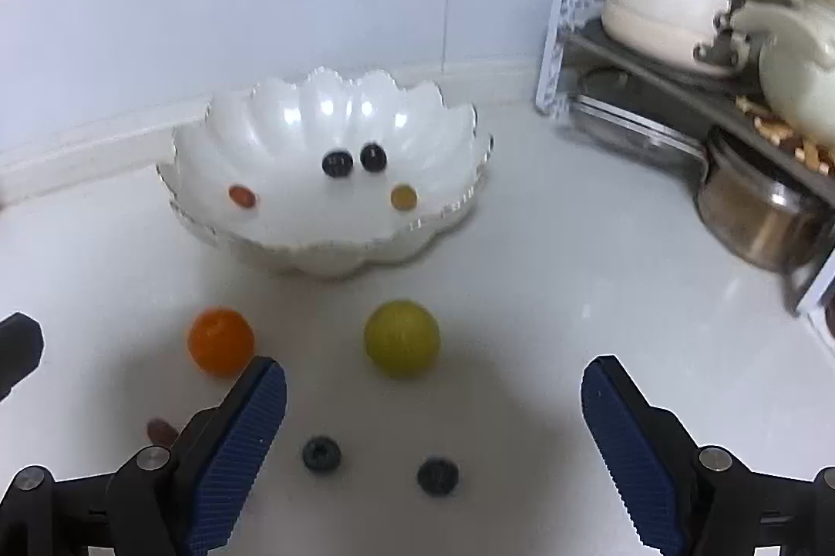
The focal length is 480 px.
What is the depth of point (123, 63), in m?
0.40
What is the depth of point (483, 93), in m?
0.59
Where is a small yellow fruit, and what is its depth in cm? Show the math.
Pixel: (398, 335)
Opposite edges: (402, 299), (402, 377)
Size in pixels = 377 - 299 = 78 px
Actual size: about 4.9 cm
Depth = focal length * actual size / size in pixels = 480 * 4.9 / 78 = 30.2 cm
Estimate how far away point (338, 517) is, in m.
0.22
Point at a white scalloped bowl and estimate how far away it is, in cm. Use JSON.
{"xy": [266, 141], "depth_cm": 46.8}
